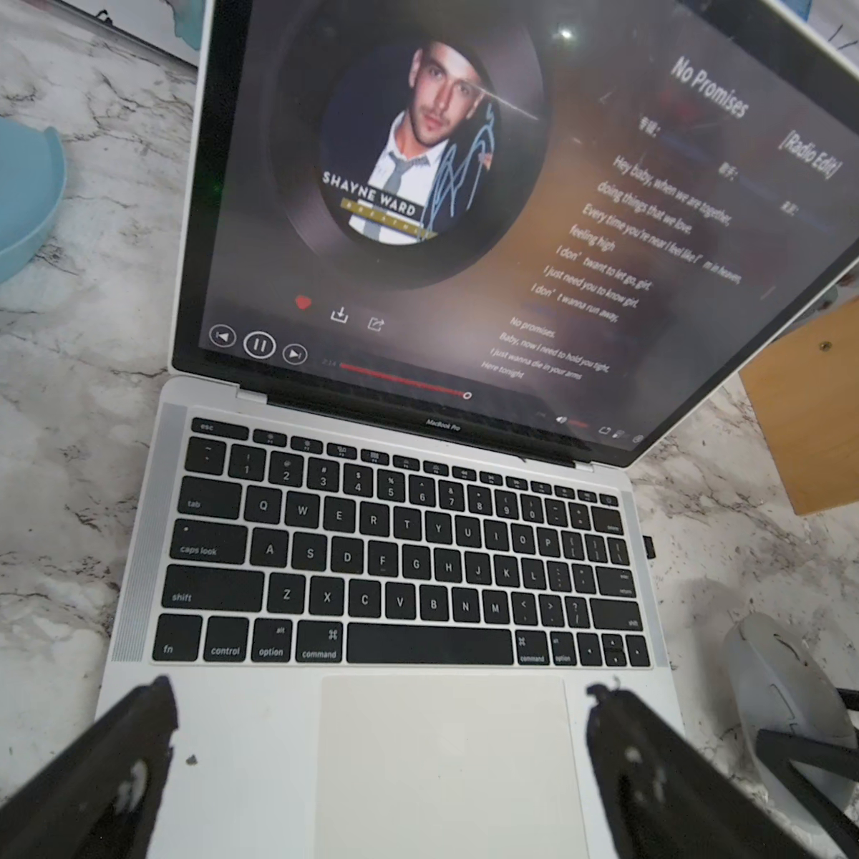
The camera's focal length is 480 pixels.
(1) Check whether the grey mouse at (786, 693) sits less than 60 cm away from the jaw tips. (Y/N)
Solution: Y
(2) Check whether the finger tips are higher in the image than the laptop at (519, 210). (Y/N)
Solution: N.
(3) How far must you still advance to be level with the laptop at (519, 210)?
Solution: 15.4 cm from the fingertips.
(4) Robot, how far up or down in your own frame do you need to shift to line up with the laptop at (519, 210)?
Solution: Shift 7.7 cm up to line up.
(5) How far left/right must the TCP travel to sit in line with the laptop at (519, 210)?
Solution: Just about 5.7 cm to the right.
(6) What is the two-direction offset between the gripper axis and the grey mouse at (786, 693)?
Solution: Go 22.0 cm to the right and 14.5 cm down.
